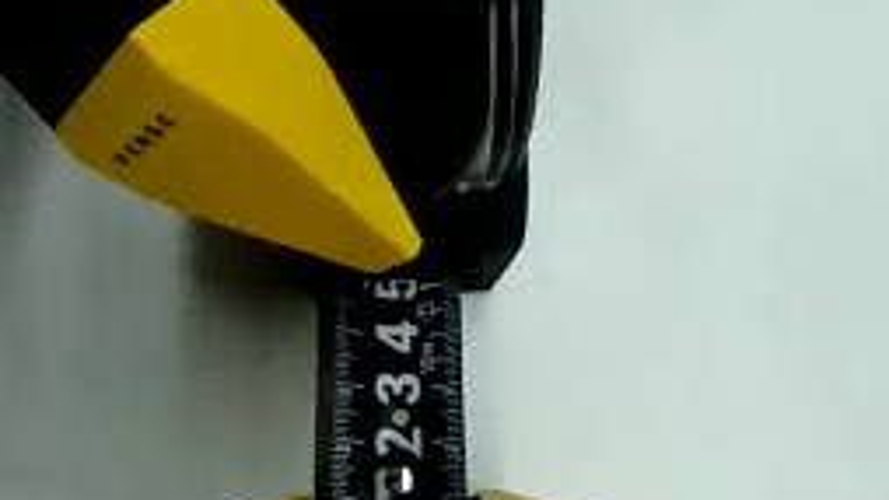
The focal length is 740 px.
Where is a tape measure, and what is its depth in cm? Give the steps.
Position in the image: (386, 442)
Edge pixels: (320, 421), (463, 421)
Apparent size = 463 - 320 = 143 px
True size ~ 2.4 cm
Depth = focal length * true size / apparent size = 740 * 2.4 / 143 = 12.4 cm
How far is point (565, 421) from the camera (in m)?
0.133
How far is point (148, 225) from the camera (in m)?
0.156
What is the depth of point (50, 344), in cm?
14.2
